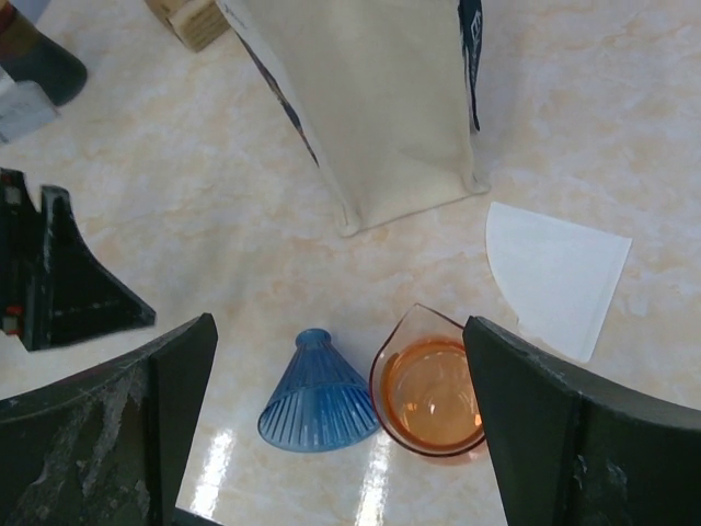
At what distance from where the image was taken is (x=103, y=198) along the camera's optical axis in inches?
20.55

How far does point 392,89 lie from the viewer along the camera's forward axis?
0.316 m

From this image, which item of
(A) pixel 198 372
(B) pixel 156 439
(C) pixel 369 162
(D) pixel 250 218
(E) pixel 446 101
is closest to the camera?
(B) pixel 156 439

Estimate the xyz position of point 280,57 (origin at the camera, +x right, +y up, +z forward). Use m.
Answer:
(-0.038, 0.115, 0.235)

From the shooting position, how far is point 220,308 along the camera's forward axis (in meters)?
0.425

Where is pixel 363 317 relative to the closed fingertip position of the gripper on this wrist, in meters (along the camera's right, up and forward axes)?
(0.015, -0.025, 0.238)

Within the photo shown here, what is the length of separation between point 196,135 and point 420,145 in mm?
301

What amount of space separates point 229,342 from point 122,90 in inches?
16.56

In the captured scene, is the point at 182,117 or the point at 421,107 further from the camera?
the point at 182,117

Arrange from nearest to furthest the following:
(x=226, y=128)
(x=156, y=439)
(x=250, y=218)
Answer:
(x=156, y=439) < (x=250, y=218) < (x=226, y=128)

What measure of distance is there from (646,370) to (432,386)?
0.523 feet

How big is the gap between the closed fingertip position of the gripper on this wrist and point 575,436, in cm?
8.4

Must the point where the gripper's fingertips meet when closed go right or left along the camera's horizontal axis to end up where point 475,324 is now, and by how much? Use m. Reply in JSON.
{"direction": "right", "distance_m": 0.044}

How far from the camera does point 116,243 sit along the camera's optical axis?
0.490m

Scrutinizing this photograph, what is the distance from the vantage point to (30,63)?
1.838ft

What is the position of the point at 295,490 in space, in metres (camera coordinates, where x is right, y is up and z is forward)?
(-0.045, -0.182, 0.346)

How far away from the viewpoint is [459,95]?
29.4 cm

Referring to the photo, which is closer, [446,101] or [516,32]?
[446,101]

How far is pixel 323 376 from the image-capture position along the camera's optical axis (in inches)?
11.72

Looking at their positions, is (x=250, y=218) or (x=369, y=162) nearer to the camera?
(x=369, y=162)

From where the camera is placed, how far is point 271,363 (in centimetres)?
39.1

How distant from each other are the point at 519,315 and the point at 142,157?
0.472 metres

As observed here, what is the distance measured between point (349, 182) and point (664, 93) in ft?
1.020

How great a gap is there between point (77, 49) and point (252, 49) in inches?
20.07

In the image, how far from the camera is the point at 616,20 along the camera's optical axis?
0.440 meters

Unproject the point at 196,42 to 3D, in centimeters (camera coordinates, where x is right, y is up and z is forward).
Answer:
(-20.6, 30.1, 57.1)

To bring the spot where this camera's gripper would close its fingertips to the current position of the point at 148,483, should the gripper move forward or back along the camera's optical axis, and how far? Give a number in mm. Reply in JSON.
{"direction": "back", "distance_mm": 51}
